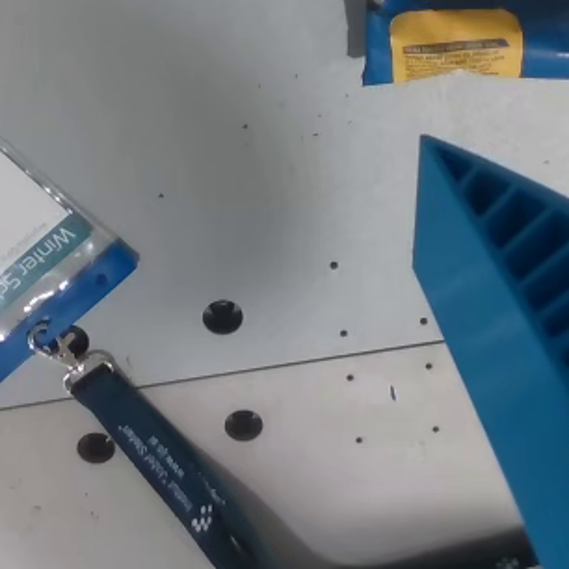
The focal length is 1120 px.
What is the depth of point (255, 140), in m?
0.47
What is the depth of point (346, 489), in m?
0.55
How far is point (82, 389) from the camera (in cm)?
51.5
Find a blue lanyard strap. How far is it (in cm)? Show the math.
Pixel: (149, 441)
Endpoints: (159, 494), (202, 458)
Size in the image = √((202 − 159)² + (494 − 458)²) = 56 px
Real size ≈ 2.6 cm
Distance from the camera = focal length × real size / size in the image = 1120 × 2.6 / 56 = 52.0 cm
